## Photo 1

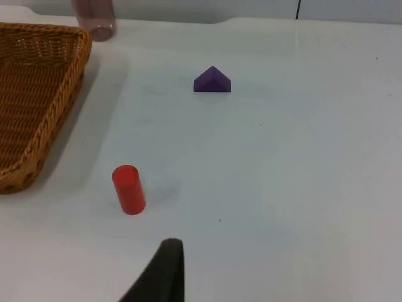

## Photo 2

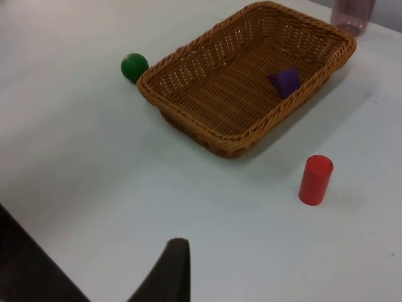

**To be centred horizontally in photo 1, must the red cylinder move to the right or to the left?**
right

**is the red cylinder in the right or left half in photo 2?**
right

